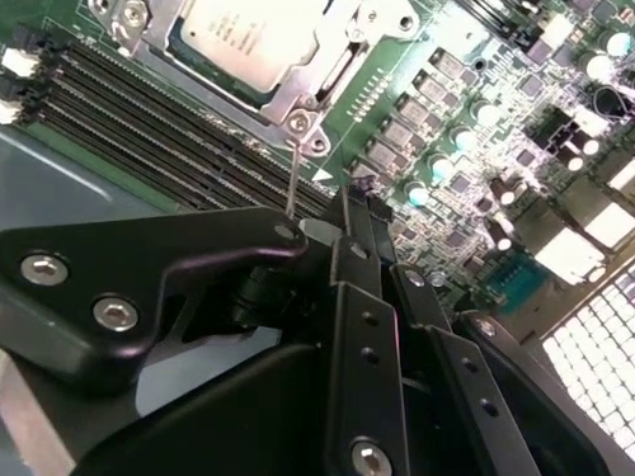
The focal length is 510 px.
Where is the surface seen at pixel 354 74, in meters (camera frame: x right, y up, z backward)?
(0.014, 0.060, -0.186)

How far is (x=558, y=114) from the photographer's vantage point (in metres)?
0.196

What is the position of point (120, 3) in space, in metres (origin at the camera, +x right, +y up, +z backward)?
(-0.069, 0.082, -0.175)

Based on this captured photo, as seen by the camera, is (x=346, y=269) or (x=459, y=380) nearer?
(x=459, y=380)

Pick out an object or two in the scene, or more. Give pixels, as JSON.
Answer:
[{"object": "upright lever wire", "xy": [292, 175]}]

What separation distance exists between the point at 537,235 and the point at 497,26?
0.082 metres

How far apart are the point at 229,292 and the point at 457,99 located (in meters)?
0.129

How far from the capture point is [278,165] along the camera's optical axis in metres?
0.208

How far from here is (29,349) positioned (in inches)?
2.70

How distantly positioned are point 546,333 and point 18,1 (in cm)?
23.8

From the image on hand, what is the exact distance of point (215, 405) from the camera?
0.071m

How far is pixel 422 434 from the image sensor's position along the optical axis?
83mm

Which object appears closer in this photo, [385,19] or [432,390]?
[432,390]

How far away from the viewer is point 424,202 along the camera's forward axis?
0.680 ft

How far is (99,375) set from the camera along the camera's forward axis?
68 mm

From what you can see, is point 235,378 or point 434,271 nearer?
point 235,378

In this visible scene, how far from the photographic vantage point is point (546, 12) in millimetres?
167

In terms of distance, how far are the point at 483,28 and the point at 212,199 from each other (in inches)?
4.92
